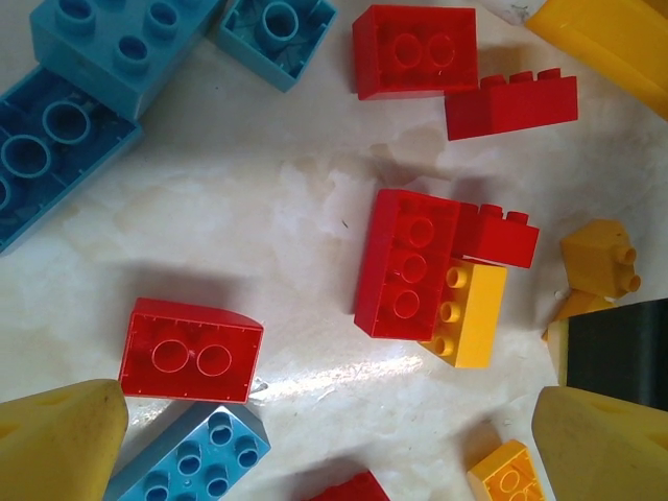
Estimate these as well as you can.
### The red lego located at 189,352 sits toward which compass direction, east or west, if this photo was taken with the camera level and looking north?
West

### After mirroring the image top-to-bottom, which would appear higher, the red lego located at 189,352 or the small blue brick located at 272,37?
The red lego

